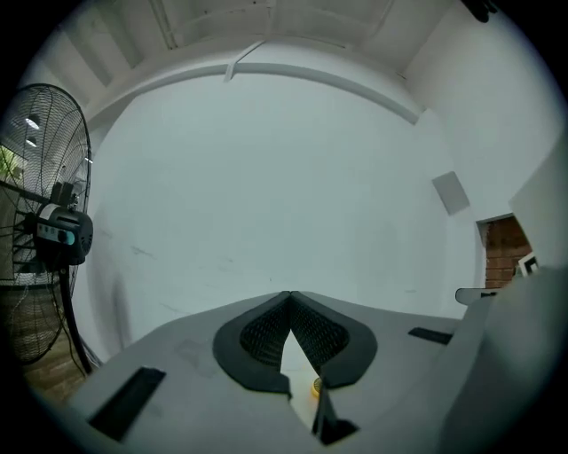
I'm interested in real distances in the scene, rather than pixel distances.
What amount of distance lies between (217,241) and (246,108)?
0.545 metres

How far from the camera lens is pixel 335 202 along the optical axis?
1.321ft

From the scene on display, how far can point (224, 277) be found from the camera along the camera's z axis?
339 millimetres

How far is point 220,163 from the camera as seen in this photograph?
389 mm

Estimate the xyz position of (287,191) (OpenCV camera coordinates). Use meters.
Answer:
(0.005, -0.107, 0.393)

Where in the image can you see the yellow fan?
[317, 385]

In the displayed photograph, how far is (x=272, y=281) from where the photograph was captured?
350mm

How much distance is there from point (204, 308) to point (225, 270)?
0.439 ft

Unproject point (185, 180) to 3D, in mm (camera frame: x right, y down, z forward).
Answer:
(-327, -155, 369)

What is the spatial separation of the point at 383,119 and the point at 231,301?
108.6 cm

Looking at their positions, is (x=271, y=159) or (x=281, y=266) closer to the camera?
(x=281, y=266)

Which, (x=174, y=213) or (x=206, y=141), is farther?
(x=206, y=141)

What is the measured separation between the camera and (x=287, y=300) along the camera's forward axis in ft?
0.317

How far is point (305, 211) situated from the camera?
389mm

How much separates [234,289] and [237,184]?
30.4 cm

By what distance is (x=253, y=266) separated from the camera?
351mm

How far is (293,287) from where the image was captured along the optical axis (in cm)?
35.2

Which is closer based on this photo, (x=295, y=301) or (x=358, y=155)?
(x=295, y=301)
